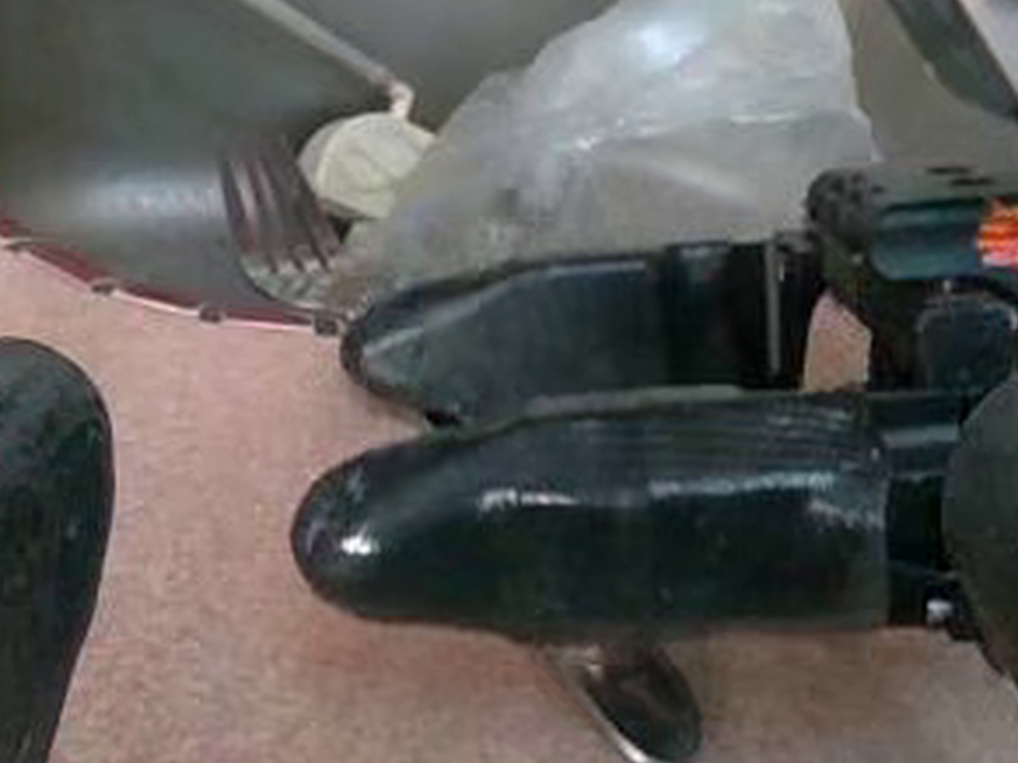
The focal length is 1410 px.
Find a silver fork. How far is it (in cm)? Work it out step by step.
Pixel: (278, 225)
Endpoints: (237, 251), (321, 209)
Size in pixels = √((321 - 237)² + (251 - 209)²) = 94 px
Actual size ≈ 3.9 cm
Distance = focal length × actual size / size in pixels = 1410 × 3.9 / 94 = 58.5 cm
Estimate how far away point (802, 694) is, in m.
0.196
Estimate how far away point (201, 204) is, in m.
0.579
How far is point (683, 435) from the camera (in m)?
0.164
